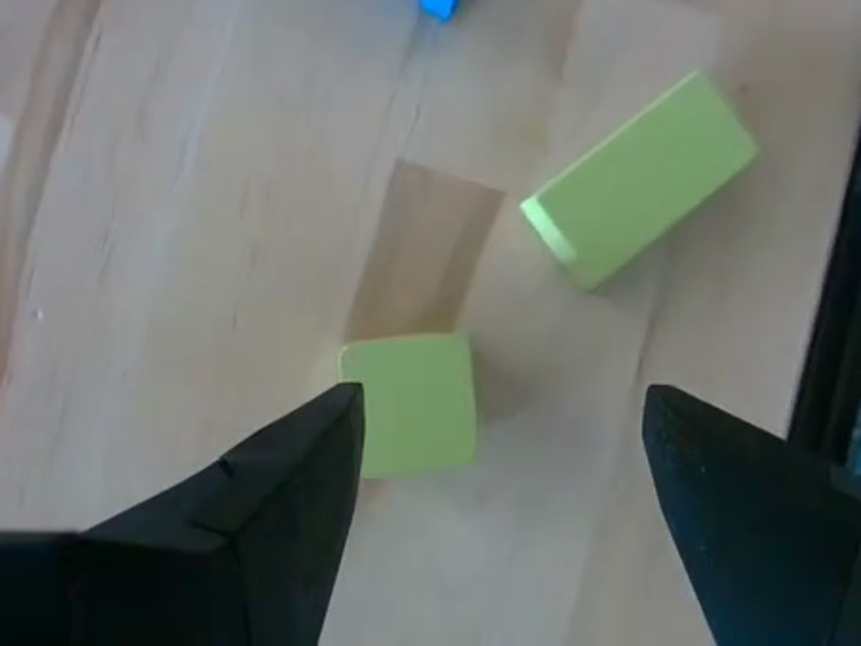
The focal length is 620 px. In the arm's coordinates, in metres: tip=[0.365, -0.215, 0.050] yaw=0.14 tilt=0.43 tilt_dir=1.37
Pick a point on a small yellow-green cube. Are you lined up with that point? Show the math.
Small yellow-green cube: at (412, 403)
Where the gripper would land: (481, 398)
Gap right in the image ≈ -0.016 m
Gap up in the image ≈ -0.001 m
Image right, in the arm's axes = (cos(yaw), sin(yaw)) = (cos(0.14), sin(0.14)) = (0.990, 0.140)
Image up, in the arm's axes = (-sin(yaw), cos(yaw)) = (-0.140, 0.990)
Move = gap right · image right + gap up · image up = -0.016 · (0.990, 0.140) + (-0.001) · (-0.140, 0.990) = (-0.016, -0.003) m
Goal = tip + move = (0.365, -0.215) + (-0.016, -0.003) = (0.349, -0.218) m
Length of the move = √((-0.016)² + (-0.003)²) = 0.016 m
Lined up (within 0.02 m)? 0.016 < 0.02, so yes
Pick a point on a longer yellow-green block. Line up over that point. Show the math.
Longer yellow-green block: at (640, 180)
Where the gripper would land: (481, 398)
Gap right in the image ≈ 0.044 m
Gap up in the image ≈ 0.054 m
Image right, in the arm's axes = (cos(yaw), sin(yaw)) = (cos(0.14), sin(0.14)) = (0.990, 0.140)
Image up, in the arm's axes = (-sin(yaw), cos(yaw)) = (-0.140, 0.990)
Move = gap right · image right + gap up · image up = 0.044 · (0.990, 0.140) + 0.054 · (-0.140, 0.990) = (0.036, 0.060) m
Goal = tip + move = (0.365, -0.215) + (0.036, 0.060) = (0.401, -0.155) m
Length of the move = √(0.036² + 0.060²) = 0.070 m
Lined up before the move (within 0.02 m)? 0.070 ≥ 0.02, so no
